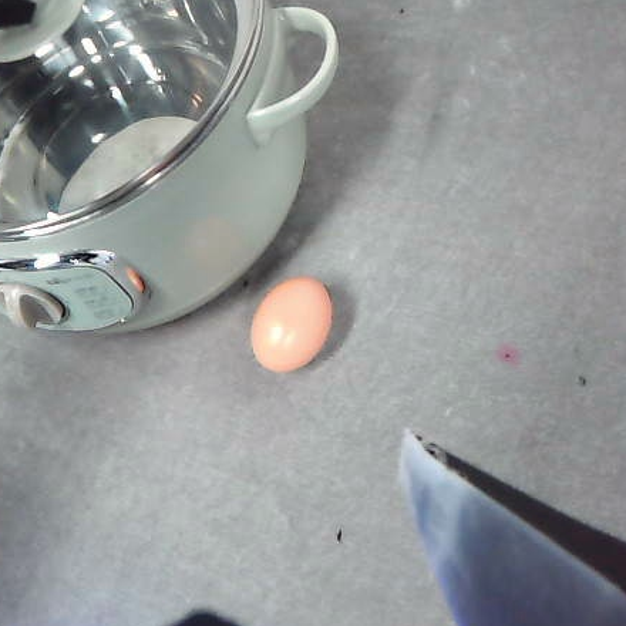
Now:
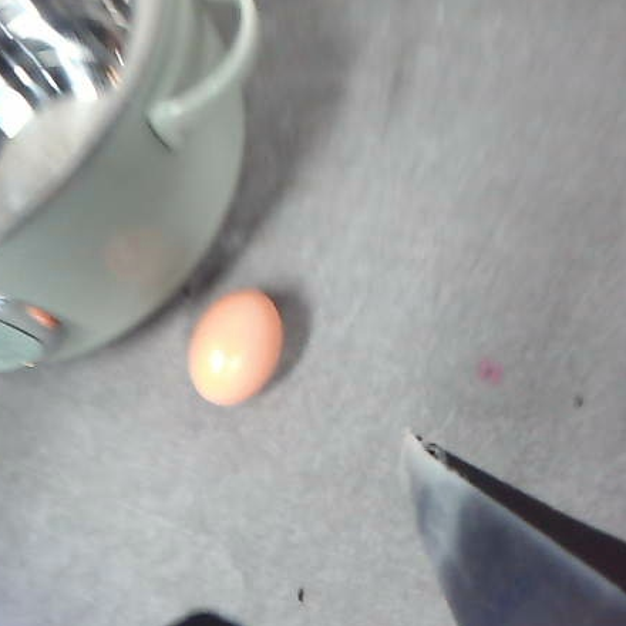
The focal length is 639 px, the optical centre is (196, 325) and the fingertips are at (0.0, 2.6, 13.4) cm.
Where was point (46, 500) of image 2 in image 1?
[112, 453]
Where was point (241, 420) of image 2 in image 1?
[290, 389]
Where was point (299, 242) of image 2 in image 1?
[346, 246]
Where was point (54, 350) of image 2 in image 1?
[138, 314]
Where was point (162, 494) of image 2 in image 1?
[218, 450]
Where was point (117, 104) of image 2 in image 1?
[221, 103]
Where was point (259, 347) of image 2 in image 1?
[312, 325]
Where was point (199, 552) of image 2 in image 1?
[250, 499]
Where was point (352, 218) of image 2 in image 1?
[393, 228]
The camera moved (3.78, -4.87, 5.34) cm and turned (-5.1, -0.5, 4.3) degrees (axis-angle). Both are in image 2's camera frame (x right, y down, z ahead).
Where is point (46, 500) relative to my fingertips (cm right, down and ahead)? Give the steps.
In image 1: (112, 453)
Lens distortion: small
Without the rotation = (112, 453) rotated by (5.1, 0.5, -4.3) degrees = (126, 400)
Disparity in y = 400 - 500 = -100 px
Pixels from centre = 400 - 325 = 75 px
Depth = (focal length * move down - pixels from centre * move ahead) / disparity = (639 * (-4.87) - 75 * 5.34) / (-100) = (-3111.93 - 400.5) / (-100) = -3512.43 / (-100) = 35.1 cm
Right of the camera = (x - centre x) * depth / focal length = (46 - 196) * 35.1 / 639 = -8.2 cm
Down from the camera = (y - centre y) * depth / focal length = (500 - 325) * 35.1 / 639 = 9.6 cm
From the fingertips = (right, down, depth) - fingertips = (-8.2, 9.6, 35.1) - (0.0, 2.6, 13.4) = (-8.2, 7.0, 21.7) cm
Between the fingers? no
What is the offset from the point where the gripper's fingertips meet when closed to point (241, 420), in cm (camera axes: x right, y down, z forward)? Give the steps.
In image 1: (290, 389)
Lens distortion: small
Without the rotation = (290, 389) rotated by (5.1, 0.5, -4.3) degrees = (298, 325)
Disparity in y = 325 - 420 = -95 px
Pixels from centre = 325 - 325 = 0 px
Depth = (focal length * move down - pixels from centre * move ahead) / disparity = (639 * (-4.87) - 0 * 5.34) / (-95) = (-3111.93 - 0) / (-95) = -3111.93 / (-95) = 32.8 cm
Right of the camera = (x - centre x) * depth / focal length = (241 - 196) * 32.8 / 639 = 2.3 cm
Down from the camera = (y - centre y) * depth / focal length = (420 - 325) * 32.8 / 639 = 4.9 cm
From the fingertips = (right, down, depth) - fingertips = (2.3, 4.9, 32.8) - (0.0, 2.6, 13.4) = (2.3, 2.3, 19.4) cm
Between the fingers? no
